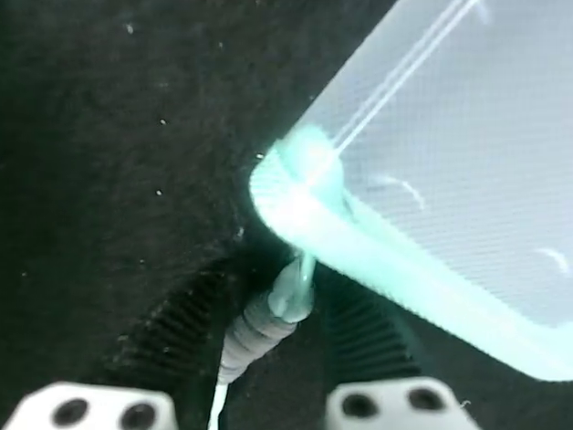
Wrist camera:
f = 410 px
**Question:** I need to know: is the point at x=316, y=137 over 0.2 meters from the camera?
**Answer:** nope

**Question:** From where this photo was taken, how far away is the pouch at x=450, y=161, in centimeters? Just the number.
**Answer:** 10.7

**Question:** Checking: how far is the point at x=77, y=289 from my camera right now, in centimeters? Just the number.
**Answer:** 12.6

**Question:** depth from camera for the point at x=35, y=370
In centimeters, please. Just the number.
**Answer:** 14.5

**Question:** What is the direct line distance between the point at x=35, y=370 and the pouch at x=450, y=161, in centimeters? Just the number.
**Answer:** 15.1

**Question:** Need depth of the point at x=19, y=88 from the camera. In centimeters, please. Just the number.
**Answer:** 9.5

